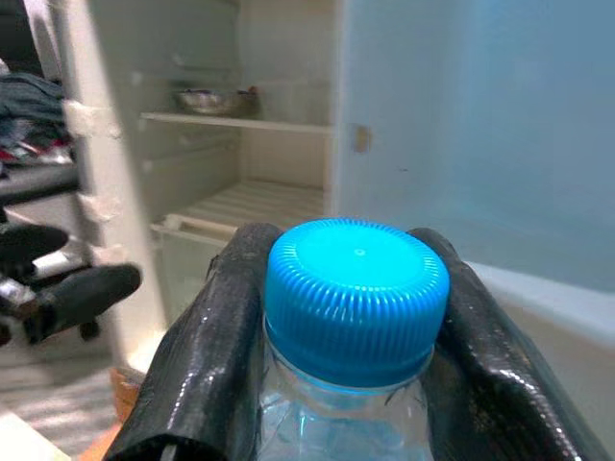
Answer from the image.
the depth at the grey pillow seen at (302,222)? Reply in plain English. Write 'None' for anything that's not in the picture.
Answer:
None
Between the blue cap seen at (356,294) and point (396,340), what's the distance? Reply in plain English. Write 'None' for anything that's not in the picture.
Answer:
It's about 1 cm.
